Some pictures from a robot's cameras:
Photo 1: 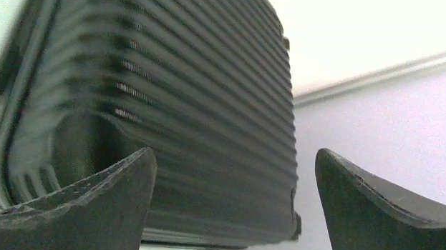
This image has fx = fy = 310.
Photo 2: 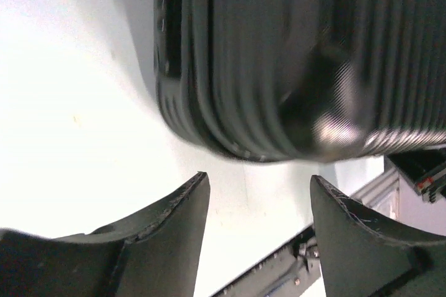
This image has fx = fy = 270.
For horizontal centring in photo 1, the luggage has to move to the right.
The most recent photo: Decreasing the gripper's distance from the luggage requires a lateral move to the right.
